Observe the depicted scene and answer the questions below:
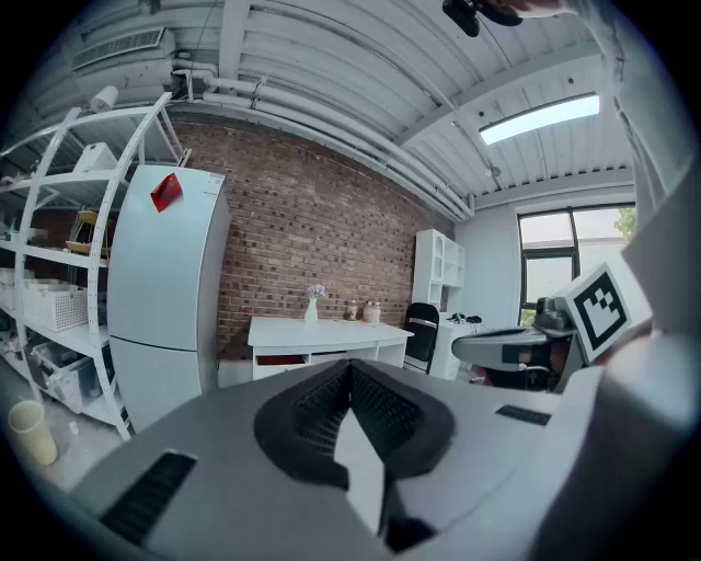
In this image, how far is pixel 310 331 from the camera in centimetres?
108.1

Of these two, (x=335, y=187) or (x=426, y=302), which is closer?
(x=335, y=187)

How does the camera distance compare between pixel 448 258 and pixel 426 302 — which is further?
pixel 448 258

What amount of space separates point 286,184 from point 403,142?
4.570ft

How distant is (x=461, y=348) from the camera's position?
166 millimetres

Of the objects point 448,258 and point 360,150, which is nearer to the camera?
point 360,150

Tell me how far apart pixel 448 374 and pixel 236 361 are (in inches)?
84.28

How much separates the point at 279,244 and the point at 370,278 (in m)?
1.002

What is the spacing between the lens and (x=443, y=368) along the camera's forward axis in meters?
1.540

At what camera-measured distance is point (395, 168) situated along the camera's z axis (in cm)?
173.7

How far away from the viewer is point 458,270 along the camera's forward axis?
236.6 centimetres

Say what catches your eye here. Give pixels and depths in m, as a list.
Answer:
- desk [319, 333]: 1.075 m

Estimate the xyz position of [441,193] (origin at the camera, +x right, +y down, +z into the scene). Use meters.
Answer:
(1.370, -1.285, 2.149)

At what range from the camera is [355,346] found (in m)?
1.088

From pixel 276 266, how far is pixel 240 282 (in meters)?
0.320

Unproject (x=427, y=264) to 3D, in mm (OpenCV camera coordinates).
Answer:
(960, -177, 1955)

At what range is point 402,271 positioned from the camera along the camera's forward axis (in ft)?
6.836

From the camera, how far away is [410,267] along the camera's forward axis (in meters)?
2.163
